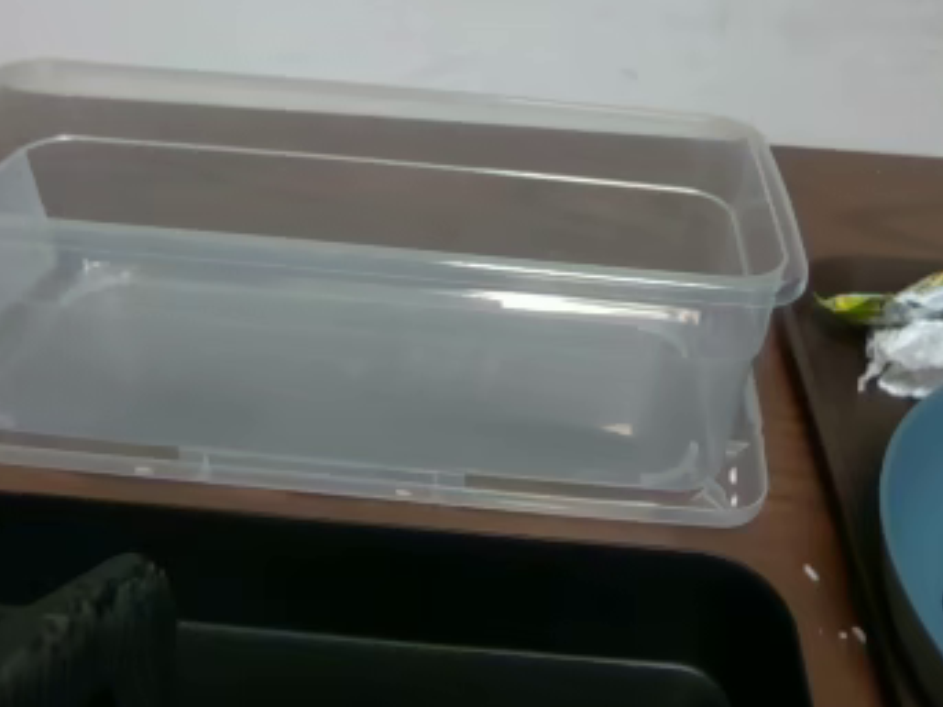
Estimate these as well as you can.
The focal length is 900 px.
[request] How far vertically does the matte black tray seen at 394,650 sit from the gripper's forward line, in the gripper's own frame? Answer in m. Reply in plain English.
[reply] Looks like 0.147 m down.
[request] depth of the matte black tray seen at 394,650
Answer in m. Reply in plain English.
[reply] 0.270 m.
[request] My fingers vs the matte black tray seen at 394,650: how far apart, left to right? Answer in m. Reply in plain English.
[reply] For the matte black tray seen at 394,650: 0.049 m left.
